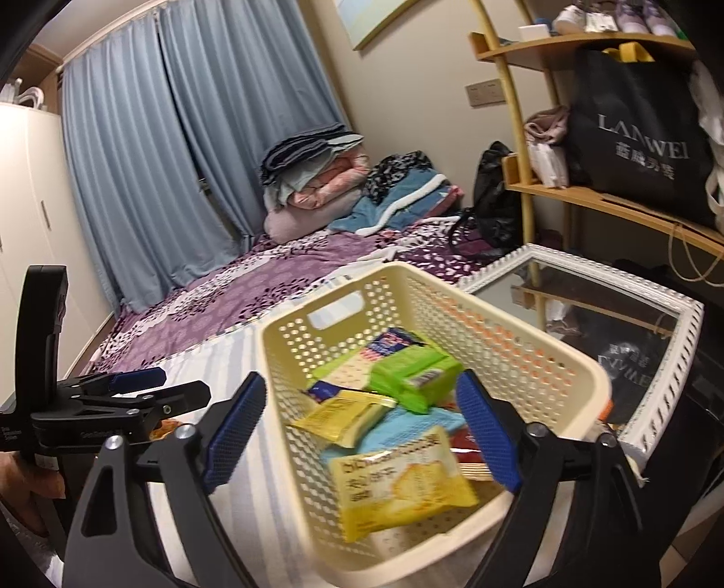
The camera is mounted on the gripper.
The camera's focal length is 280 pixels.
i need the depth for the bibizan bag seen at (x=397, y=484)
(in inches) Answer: Around 5.0 in
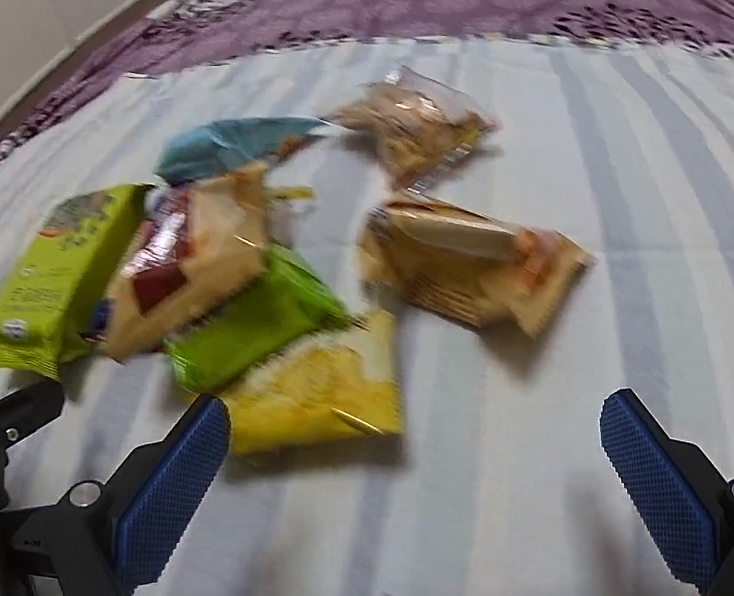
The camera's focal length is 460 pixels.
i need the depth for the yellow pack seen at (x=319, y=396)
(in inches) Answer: Around 6.0 in
